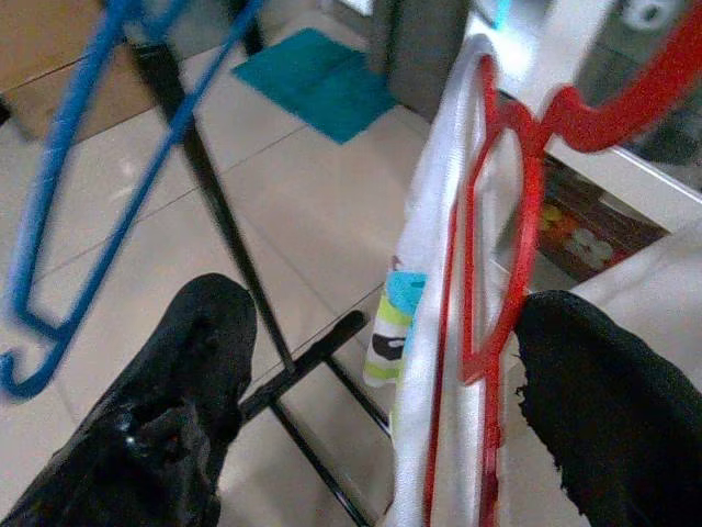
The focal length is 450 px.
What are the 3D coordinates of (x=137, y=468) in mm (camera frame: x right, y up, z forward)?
(-29, -28, 60)

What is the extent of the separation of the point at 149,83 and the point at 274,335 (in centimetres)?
47.2

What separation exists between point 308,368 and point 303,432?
0.120 m

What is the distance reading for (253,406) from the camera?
2.815ft

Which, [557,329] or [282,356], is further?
[282,356]

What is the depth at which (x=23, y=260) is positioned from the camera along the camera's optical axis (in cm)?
13.8

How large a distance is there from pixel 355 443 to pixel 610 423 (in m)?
0.832

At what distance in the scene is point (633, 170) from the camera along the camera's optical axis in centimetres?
58.4

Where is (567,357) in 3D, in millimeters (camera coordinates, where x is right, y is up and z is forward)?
(40, -18, 82)

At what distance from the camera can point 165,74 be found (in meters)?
0.316

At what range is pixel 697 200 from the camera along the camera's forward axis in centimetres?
55.0

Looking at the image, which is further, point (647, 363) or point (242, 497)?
point (242, 497)

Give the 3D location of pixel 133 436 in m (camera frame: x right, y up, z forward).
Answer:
(-0.030, -0.024, 0.060)

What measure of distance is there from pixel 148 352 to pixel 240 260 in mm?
472

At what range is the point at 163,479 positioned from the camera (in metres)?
0.061

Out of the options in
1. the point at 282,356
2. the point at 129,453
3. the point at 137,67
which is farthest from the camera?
the point at 282,356

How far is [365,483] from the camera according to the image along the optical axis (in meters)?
0.806

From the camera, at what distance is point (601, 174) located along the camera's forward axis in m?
0.618

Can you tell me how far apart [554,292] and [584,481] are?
0.123ft

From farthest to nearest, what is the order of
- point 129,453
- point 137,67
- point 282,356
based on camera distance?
1. point 282,356
2. point 137,67
3. point 129,453

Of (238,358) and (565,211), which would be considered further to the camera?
(565,211)

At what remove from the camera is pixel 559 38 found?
0.535 m
